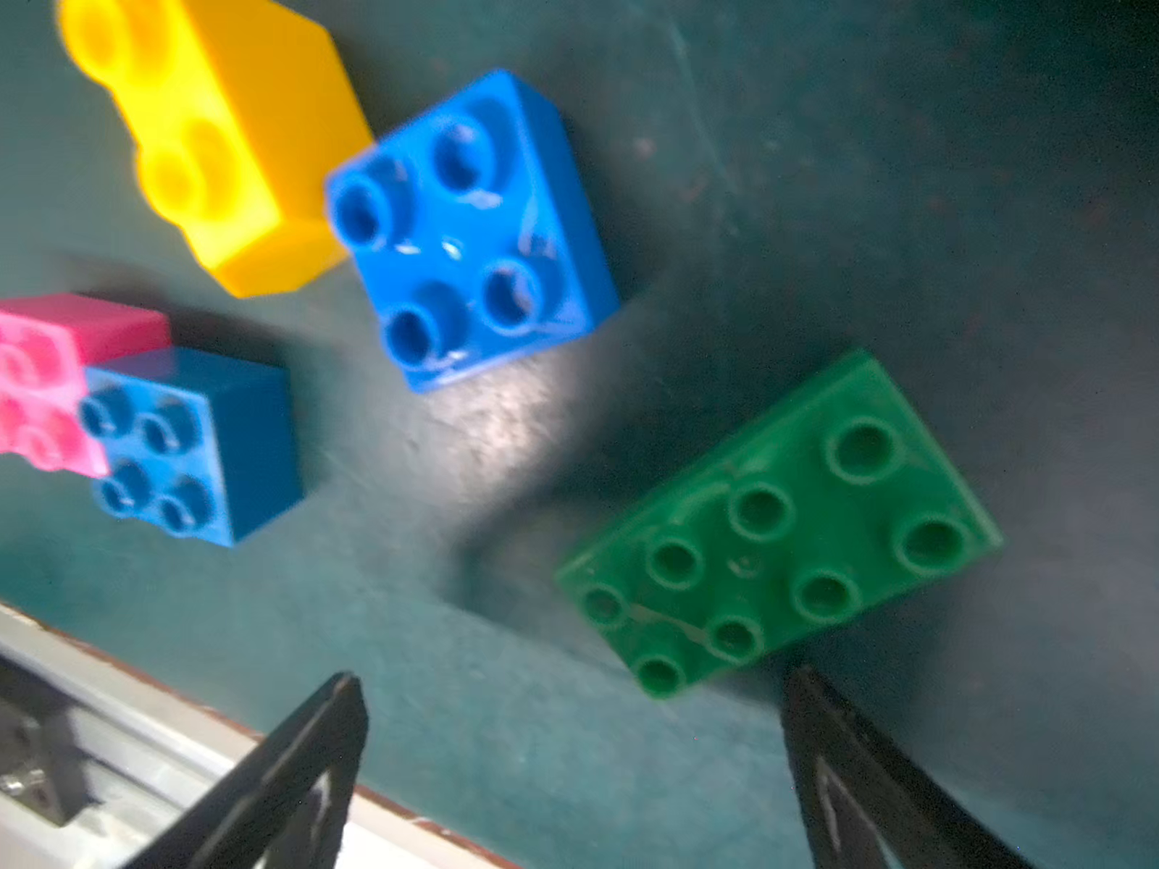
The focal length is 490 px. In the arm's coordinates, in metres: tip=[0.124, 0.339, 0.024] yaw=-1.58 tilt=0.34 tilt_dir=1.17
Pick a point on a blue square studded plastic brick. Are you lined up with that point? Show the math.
Blue square studded plastic brick: at (461, 219)
Going straight down, the gripper lands at: (583, 647)
Offset right in the picture ≈ -0.014 m
Offset up in the picture ≈ 0.083 m
Picture right, in the arm's axes = (cos(yaw), sin(yaw)) = (cos(-1.58), sin(-1.58)) = (-0.009, -1.000)
Picture up, in the arm's axes = (-sin(yaw), cos(yaw)) = (1.000, -0.009)
Move = offset right × picture right + offset up × picture up = -0.014 × (-0.009, -1.000) + 0.083 × (1.000, -0.009) = (0.083, 0.013) m
Goal = tip + move = (0.124, 0.339) + (0.083, 0.013) = (0.207, 0.352) m
Distance to move = √(0.083² + 0.013²) = 0.084 m
Lined up (within 0.02 m)? 0.084 ≥ 0.02, so no
